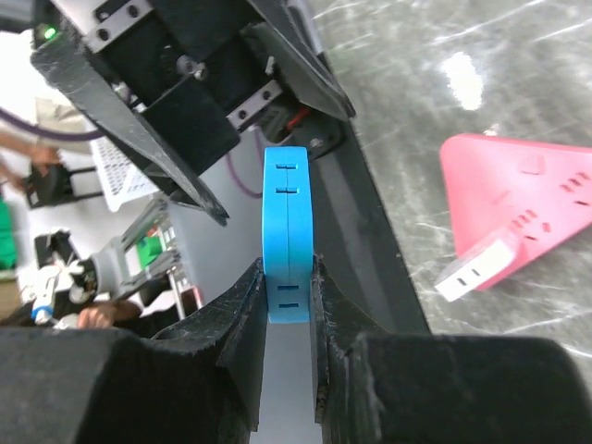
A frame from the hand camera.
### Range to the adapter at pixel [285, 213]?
0.120m from the camera.

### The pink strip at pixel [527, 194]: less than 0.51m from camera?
yes

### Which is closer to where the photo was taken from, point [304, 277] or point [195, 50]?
Point [304, 277] is closer to the camera.

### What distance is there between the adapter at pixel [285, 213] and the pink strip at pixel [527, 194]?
I get 0.237m.

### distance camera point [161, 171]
Looks like 0.211m.

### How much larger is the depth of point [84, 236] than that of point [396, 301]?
1.646m more distance.

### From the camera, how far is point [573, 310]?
I'd say 0.292m.

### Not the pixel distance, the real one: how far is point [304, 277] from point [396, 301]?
I'd say 0.316m.

